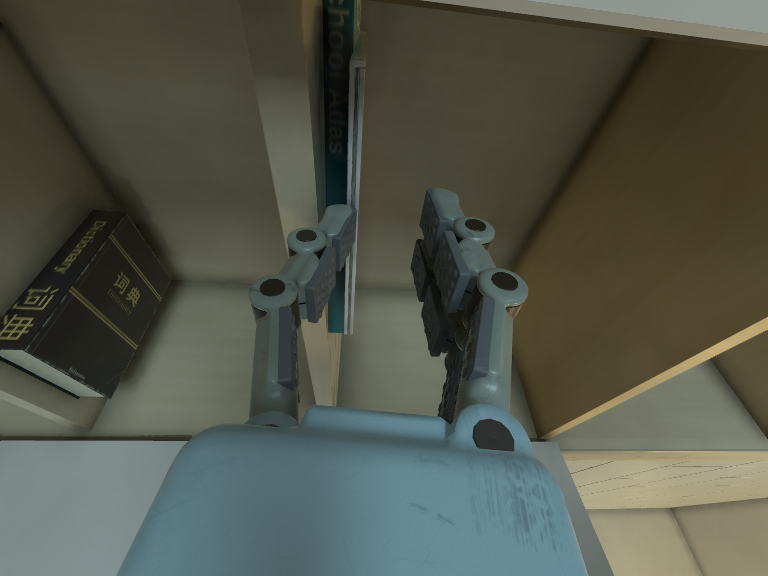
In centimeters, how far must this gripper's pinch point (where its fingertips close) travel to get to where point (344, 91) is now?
7.0

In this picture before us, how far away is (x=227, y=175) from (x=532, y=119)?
378 millimetres

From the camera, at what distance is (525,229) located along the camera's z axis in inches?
19.31

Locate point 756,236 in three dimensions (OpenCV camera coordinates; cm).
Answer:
(25.7, -3.5, 21.8)

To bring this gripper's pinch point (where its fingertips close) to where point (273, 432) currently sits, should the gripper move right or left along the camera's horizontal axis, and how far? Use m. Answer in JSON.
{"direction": "left", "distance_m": 0.020}

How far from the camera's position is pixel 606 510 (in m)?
1.720

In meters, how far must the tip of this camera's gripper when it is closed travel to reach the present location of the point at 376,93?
0.267

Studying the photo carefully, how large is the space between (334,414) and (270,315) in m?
0.043

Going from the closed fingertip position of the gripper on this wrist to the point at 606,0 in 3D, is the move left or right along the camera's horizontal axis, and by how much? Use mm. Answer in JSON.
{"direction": "right", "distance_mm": 47}

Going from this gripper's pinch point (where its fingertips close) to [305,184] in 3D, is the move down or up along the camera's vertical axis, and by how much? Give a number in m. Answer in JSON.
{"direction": "up", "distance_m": 0.021}

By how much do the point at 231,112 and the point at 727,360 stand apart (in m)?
0.853

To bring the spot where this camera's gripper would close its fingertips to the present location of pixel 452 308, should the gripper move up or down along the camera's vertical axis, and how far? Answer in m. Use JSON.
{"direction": "down", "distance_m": 0.030}

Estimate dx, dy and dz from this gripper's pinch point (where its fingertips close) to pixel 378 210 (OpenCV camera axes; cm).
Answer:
(-0.9, -8.9, 31.2)

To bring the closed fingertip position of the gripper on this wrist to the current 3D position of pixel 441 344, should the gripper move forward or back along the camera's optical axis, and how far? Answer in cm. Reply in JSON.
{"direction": "back", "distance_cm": 2.5}

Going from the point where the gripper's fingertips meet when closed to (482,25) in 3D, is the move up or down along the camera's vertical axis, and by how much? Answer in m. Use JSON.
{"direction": "up", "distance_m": 0.221}

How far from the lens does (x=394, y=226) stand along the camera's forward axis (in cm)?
48.0

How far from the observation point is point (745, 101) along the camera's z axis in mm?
228

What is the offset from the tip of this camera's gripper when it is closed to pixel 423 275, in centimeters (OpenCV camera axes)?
(1.6, 1.8, -0.7)

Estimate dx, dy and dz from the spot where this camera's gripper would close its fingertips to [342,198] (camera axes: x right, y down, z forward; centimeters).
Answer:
(-2.4, -2.7, 3.2)

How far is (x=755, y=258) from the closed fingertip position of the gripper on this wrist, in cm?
26.5
